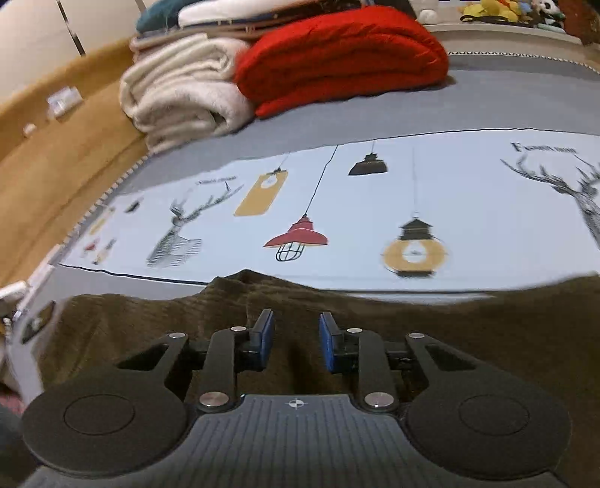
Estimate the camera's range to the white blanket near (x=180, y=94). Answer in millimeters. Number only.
755
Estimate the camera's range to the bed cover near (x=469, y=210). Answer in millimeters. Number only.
257
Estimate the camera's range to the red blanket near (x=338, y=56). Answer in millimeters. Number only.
578
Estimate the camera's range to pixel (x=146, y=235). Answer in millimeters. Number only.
499
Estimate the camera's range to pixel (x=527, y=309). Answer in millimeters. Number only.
118
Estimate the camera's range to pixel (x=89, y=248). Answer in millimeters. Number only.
603
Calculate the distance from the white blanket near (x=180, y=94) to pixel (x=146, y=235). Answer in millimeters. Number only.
552
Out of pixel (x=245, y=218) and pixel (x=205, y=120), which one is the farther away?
pixel (x=205, y=120)
